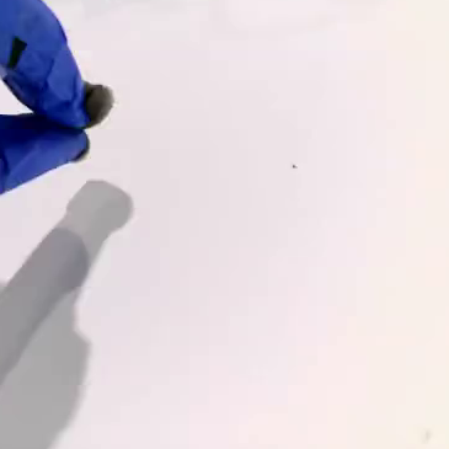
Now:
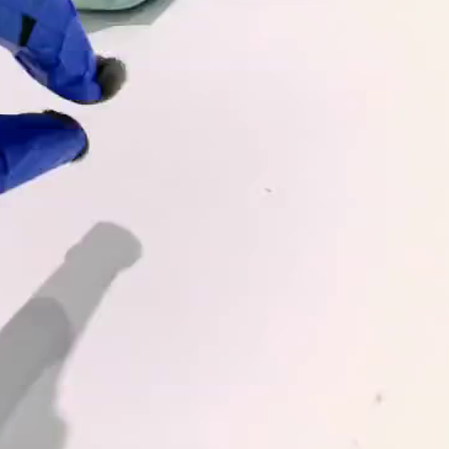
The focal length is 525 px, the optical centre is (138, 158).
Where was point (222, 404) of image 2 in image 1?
out of view
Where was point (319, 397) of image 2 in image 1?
out of view
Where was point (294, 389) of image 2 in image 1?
out of view
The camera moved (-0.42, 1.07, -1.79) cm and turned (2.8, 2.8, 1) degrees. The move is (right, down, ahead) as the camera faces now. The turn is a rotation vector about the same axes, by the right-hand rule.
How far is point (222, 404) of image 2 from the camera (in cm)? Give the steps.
Match in image 1: out of view, so can't triangulate
Depth by eye ≈ 11.1 cm
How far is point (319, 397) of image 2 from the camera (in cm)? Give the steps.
Match in image 1: out of view, so can't triangulate
Depth by eye ≈ 10.5 cm
